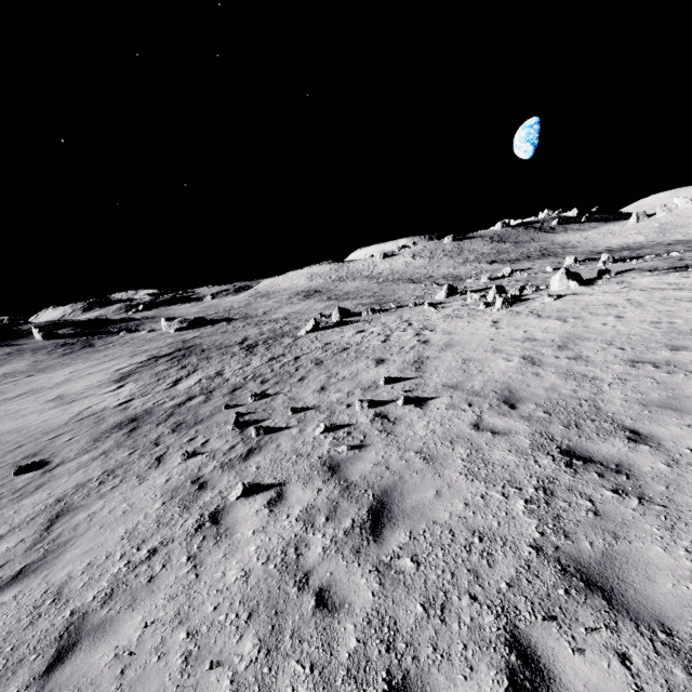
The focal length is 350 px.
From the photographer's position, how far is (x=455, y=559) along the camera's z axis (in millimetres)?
3979

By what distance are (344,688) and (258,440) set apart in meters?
6.07

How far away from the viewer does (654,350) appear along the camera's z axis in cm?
798

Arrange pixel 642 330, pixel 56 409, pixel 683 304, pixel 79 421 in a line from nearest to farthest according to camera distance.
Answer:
pixel 642 330 < pixel 683 304 < pixel 79 421 < pixel 56 409

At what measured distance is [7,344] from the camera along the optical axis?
6538 centimetres

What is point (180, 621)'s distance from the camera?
157 inches

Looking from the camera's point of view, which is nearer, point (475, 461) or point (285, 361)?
point (475, 461)

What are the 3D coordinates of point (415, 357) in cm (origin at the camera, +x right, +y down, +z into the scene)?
(258, 42, 1279)

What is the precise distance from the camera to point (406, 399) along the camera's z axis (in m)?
8.56

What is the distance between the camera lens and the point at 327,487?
5.95 meters

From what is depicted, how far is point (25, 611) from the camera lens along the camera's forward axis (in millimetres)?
4715

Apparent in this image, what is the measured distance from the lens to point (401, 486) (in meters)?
5.50

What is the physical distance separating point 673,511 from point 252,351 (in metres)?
23.0

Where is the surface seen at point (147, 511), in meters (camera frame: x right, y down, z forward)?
(-3.74, 3.13, 6.52)

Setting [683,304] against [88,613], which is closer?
[88,613]

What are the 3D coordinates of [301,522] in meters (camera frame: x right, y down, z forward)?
(-0.67, 2.65, 5.19)

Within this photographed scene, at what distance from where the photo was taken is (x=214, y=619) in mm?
3922

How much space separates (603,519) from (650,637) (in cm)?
134

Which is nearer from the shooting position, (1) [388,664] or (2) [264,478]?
(1) [388,664]

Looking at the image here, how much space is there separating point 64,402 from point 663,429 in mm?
25307

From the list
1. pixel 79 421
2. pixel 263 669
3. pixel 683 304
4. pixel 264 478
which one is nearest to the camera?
pixel 263 669

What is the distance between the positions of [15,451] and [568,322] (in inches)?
801

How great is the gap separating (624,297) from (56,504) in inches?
732
